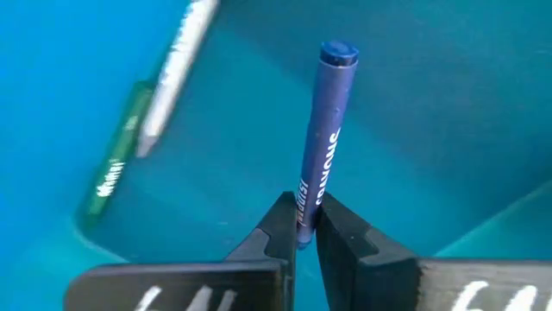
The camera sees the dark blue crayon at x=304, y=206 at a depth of 4 in.
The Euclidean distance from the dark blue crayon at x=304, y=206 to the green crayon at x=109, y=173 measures 4 in.
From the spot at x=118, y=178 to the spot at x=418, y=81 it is 6 in.
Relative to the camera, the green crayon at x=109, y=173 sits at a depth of 5 in.
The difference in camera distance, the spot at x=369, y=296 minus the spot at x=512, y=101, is -2 in.
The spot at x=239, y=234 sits 6 in from the camera.
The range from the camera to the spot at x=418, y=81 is 4 in.
